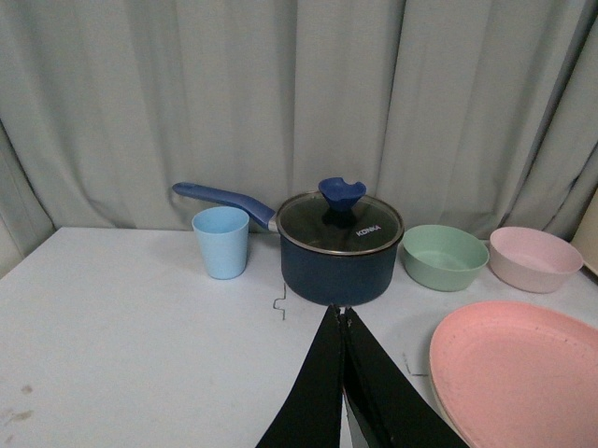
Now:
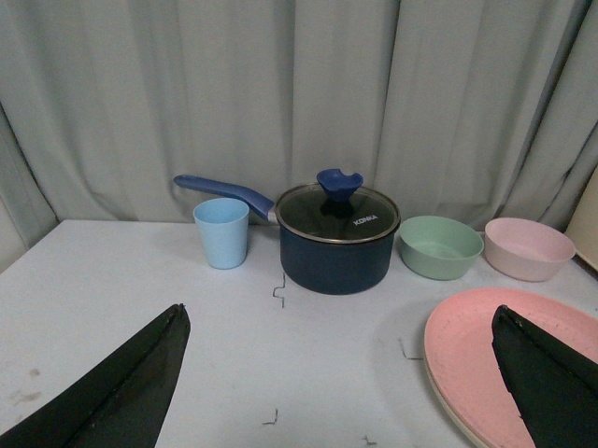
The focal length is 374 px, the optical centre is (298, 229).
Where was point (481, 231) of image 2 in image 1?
[486, 240]
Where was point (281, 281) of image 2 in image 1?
[282, 292]
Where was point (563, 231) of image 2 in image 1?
[570, 240]
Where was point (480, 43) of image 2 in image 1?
[486, 49]
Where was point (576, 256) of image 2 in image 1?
[583, 267]
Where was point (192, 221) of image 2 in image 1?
[191, 229]
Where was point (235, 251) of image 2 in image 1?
[235, 261]
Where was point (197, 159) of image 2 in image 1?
[196, 166]
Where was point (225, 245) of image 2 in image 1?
[225, 255]
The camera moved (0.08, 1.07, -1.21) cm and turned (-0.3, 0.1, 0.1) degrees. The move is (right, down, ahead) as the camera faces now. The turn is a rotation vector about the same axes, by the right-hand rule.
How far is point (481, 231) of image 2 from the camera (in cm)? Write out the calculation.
Same point in image 1: (486, 240)
Lens distortion: small
Without the rotation = (486, 240) rotated by (0.3, -0.1, -0.1) degrees = (485, 238)
Parallax in y = 238 - 231 = 7 px, too small to triangulate
Depth ≈ 62.9 cm
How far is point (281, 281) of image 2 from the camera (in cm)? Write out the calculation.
Same point in image 1: (282, 292)
Lens distortion: small
Without the rotation = (282, 292) rotated by (0.3, -0.1, -0.1) degrees = (281, 290)
Parallax in y = 290 - 281 = 9 px, too small to triangulate
Depth ≈ 52.8 cm
